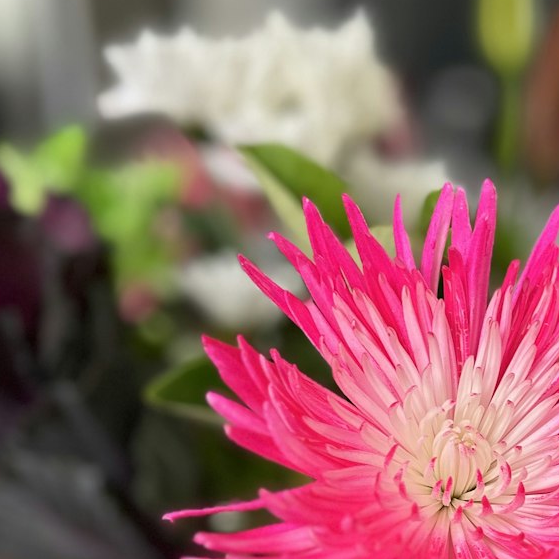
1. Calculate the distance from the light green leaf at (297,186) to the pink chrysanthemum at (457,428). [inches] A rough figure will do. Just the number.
4
